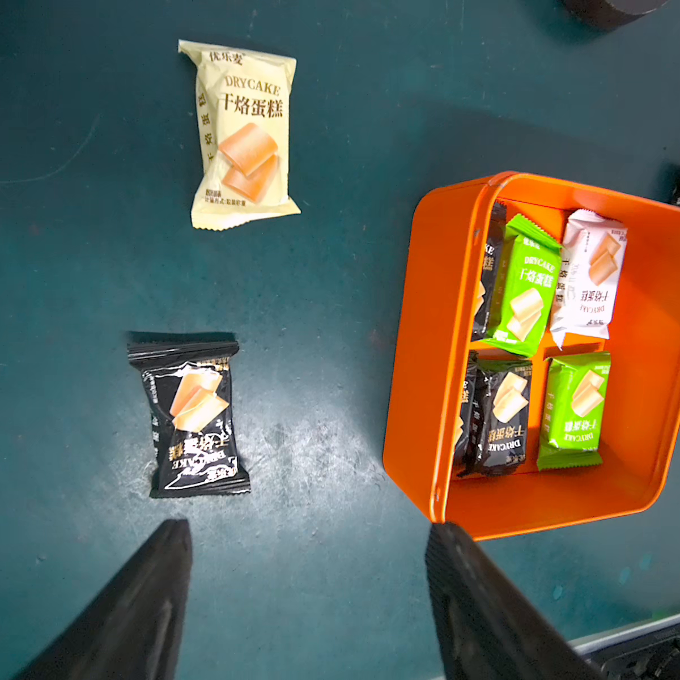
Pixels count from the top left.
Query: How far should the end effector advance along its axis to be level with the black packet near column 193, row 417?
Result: 8.9 centimeters
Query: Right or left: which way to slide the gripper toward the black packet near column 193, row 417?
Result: Left
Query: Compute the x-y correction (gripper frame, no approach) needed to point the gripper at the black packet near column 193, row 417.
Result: Left by 5.9 centimeters, then down by 3.4 centimeters
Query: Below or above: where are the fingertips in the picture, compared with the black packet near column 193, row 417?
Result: Below
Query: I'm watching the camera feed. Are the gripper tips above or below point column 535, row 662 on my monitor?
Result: Above
